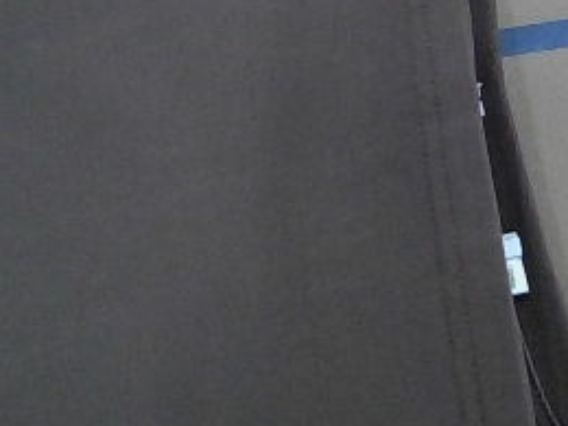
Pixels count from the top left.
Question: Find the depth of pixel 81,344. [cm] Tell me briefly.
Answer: About 34.5 cm.

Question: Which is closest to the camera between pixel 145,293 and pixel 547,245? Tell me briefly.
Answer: It's pixel 547,245.

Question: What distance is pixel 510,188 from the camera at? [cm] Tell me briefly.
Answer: Close to 30.4 cm.

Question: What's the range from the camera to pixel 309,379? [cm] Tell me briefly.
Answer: 31.1 cm or so.

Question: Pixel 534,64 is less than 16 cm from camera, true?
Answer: nope

